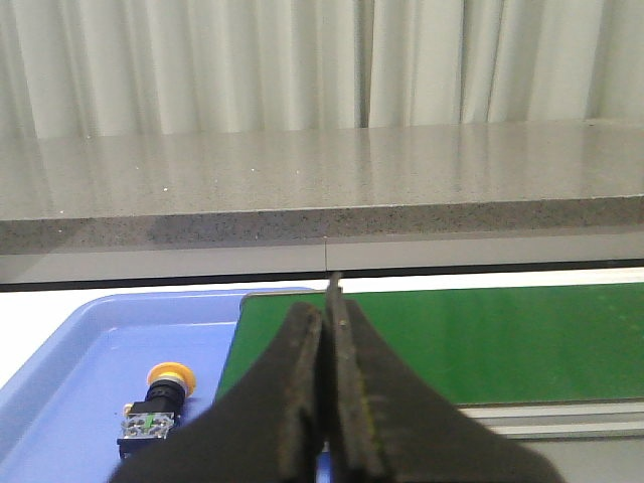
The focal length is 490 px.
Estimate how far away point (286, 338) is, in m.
0.100
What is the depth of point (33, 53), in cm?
110.9
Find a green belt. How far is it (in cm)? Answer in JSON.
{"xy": [483, 343], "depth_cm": 36.2}
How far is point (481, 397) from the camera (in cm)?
30.9
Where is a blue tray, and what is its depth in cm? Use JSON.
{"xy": [60, 352], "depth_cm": 45.6}
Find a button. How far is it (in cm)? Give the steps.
Position in the image: (156, 408)
Edge pixels: (121, 459), (186, 367)
Apparent size = sqrt((186 - 121)^2 + (459 - 367)^2) = 113 px
Real size ≈ 8.2 cm
Distance = focal length * real size / apparent size = 490 * 8.2 / 113 = 35.6 cm
